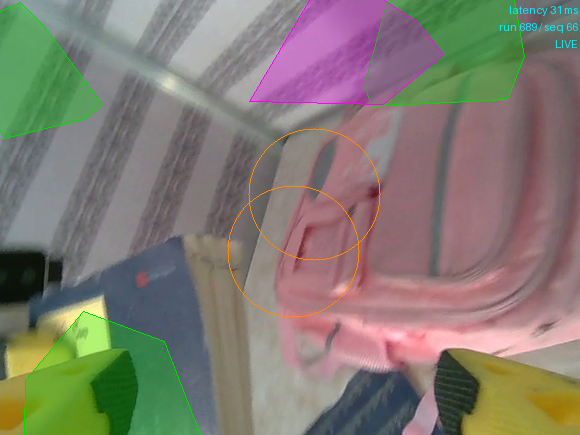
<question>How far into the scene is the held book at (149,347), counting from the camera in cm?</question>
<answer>17.7 cm.</answer>
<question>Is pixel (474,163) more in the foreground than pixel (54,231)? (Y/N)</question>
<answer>Y.</answer>
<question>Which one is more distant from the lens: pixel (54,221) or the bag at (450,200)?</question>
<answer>Pixel (54,221).</answer>
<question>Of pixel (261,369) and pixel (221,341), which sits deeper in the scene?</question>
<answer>Pixel (261,369).</answer>
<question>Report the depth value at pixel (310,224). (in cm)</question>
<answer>55.1 cm.</answer>
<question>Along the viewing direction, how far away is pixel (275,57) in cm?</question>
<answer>75.4 cm.</answer>
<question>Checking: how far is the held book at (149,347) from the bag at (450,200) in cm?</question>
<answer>28.2 cm.</answer>
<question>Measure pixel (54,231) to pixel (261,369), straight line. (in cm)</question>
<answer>45.0 cm.</answer>
